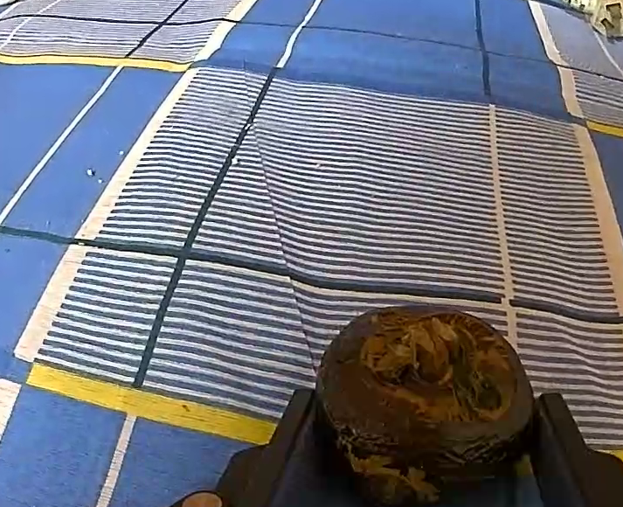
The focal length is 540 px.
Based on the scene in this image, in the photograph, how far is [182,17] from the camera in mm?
270

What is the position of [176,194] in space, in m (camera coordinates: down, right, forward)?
(-0.020, -0.046, 0.177)

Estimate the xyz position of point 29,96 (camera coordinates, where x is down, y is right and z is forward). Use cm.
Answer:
(-7.1, -13.6, 22.0)

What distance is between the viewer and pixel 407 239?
0.16 meters

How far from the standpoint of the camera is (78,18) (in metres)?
0.28

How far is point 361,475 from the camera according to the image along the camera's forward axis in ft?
0.33

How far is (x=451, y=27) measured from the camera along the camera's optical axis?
264 millimetres

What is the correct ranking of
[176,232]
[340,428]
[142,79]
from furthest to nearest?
[142,79]
[176,232]
[340,428]

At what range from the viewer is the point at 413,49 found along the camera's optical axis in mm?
245

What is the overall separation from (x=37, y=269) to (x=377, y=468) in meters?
0.12

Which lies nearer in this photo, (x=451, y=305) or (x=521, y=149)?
(x=451, y=305)

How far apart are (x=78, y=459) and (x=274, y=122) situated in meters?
0.14

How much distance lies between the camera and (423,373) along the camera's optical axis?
0.10 meters

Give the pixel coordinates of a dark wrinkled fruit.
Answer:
[426,395]

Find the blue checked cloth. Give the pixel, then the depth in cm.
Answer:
[396, 142], 19.6 cm

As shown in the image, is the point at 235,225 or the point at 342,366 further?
the point at 235,225

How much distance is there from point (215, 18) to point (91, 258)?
0.546ft

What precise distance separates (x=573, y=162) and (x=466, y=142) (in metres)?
0.04

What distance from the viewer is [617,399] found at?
0.12 m
